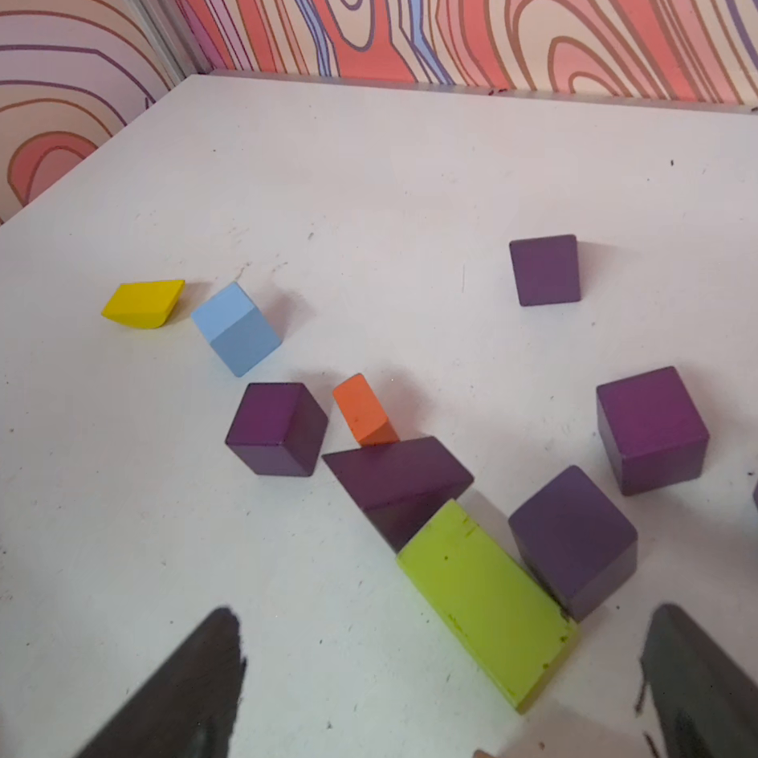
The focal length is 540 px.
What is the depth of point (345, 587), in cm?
21.3
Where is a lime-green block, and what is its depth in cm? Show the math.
Pixel: (512, 627)
Endpoints: (455, 634), (523, 571)
Size in the image = sqrt((523 - 455)**2 + (634 - 571)**2) = 93 px
Real size ~ 3.0 cm
Distance = focal length * real size / size in the image = 540 * 3.0 / 93 = 17.4 cm
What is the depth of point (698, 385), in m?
0.227
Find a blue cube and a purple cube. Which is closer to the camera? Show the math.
Blue cube: pixel (229, 319), depth ~ 28.5 cm
Purple cube: pixel (576, 537), depth ~ 17.3 cm
Comparison: 17.3 < 28.5
Closer to the camera: purple cube
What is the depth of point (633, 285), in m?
0.268
